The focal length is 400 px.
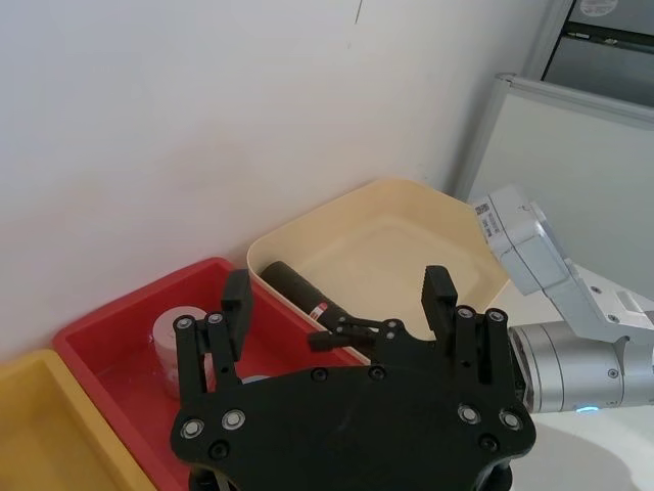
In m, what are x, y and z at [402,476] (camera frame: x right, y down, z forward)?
(0.018, 0.053, 0.092)

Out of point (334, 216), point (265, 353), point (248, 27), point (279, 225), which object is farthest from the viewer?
point (334, 216)

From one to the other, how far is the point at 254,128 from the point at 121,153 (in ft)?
0.499

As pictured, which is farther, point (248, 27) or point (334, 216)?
point (334, 216)

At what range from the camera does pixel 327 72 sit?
0.490 meters

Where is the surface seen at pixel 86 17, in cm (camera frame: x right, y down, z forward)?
(-16.0, -15.2, 26.5)

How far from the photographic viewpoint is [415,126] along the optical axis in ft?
2.464

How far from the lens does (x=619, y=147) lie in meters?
0.724

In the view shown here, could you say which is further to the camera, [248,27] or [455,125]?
[455,125]

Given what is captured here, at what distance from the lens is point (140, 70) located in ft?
1.013

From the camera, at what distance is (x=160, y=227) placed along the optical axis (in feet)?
1.289

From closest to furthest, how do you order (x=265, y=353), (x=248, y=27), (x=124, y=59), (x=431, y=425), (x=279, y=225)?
1. (x=431, y=425)
2. (x=124, y=59)
3. (x=248, y=27)
4. (x=265, y=353)
5. (x=279, y=225)

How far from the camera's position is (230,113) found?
40.0cm

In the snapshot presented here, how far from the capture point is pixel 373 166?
696mm

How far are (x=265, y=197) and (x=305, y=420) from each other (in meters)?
0.420

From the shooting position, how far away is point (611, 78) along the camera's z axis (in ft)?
3.063

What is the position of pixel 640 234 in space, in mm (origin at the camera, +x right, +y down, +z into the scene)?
(594, -23, 752)

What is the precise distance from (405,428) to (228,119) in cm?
36.6

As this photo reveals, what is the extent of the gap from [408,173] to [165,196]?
22.13 inches

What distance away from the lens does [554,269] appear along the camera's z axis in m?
0.175

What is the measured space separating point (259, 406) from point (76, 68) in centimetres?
27.9

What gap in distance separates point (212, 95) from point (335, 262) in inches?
13.37

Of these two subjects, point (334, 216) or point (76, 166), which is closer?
point (76, 166)
